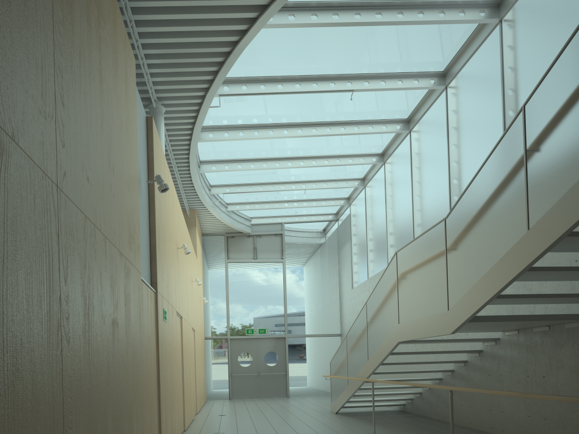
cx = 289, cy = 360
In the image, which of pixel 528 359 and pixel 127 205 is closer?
pixel 127 205

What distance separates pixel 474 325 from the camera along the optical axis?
5.36 metres

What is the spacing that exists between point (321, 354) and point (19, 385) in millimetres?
15055

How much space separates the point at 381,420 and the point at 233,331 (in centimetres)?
826

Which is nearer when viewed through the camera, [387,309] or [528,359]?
[528,359]

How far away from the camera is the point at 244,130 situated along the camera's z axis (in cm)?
971

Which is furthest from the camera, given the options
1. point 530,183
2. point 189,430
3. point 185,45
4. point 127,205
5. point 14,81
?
point 189,430

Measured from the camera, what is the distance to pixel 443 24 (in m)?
7.06

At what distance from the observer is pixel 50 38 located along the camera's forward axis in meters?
2.33

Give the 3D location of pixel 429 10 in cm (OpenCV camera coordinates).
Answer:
(193, -483, 662)

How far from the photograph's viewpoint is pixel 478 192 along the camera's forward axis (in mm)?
4470

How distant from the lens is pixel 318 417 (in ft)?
33.4

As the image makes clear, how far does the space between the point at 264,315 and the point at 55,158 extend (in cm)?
1420

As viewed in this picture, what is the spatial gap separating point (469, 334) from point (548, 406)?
2.17 m

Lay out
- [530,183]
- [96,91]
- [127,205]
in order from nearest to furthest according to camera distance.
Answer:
[96,91]
[530,183]
[127,205]

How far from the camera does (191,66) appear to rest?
21.9 ft

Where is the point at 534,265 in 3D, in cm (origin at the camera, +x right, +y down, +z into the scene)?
(312, -121, 612)

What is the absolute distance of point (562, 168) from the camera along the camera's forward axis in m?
3.35

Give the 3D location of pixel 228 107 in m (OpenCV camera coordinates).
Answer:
(-1.12, -4.66, 8.85)

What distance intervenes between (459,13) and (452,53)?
1.03 m

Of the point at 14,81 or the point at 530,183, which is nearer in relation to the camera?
the point at 14,81

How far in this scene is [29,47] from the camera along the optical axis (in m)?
2.07

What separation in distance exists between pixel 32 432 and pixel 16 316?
48 cm
